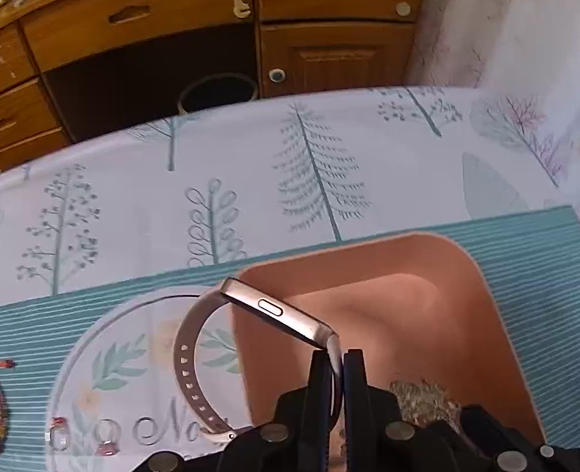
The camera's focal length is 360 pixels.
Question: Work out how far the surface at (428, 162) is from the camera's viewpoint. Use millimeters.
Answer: Depth: 272 millimeters.

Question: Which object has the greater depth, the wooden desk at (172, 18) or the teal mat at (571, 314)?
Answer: The wooden desk is deeper.

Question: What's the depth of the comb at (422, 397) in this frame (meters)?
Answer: It's 0.168 meters away.

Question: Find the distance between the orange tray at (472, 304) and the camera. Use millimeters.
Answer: It's about 177 millimeters away.

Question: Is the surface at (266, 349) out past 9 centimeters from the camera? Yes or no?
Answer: yes

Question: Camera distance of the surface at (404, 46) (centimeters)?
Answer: Its depth is about 70.3 centimeters.

